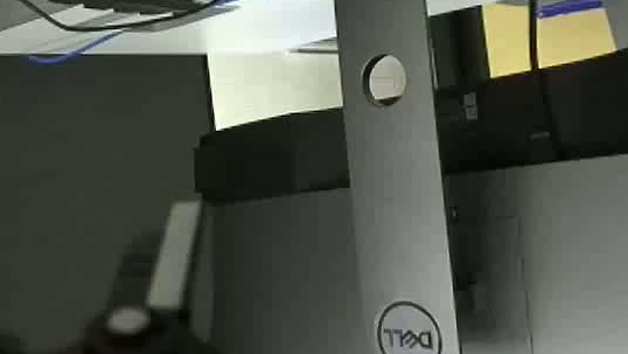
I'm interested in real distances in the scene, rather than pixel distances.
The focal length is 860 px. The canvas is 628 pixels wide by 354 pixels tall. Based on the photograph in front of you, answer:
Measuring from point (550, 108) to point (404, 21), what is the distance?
13.9cm

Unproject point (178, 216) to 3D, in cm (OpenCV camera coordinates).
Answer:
(-2.4, 0.7, 14.8)

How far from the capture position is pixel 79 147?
1305mm

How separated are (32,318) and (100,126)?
30.9cm

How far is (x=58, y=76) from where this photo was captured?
127.8cm

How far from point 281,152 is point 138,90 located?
619 mm

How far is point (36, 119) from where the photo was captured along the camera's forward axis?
4.097 feet

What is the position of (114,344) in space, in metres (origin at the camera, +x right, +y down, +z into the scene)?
(-0.026, 0.021, 0.110)

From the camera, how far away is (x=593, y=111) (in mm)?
663

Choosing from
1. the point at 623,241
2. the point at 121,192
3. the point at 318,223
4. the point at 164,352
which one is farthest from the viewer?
the point at 121,192

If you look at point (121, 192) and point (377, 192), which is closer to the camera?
point (377, 192)

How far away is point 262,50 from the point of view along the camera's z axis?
1463 mm

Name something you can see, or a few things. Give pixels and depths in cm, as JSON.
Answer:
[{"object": "Dell monitor", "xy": [585, 272], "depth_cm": 66.1}]

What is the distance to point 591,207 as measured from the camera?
0.658m

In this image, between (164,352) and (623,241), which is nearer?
(164,352)

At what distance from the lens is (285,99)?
6.242ft

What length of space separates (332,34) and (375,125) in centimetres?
70.4

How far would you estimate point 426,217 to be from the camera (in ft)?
2.112
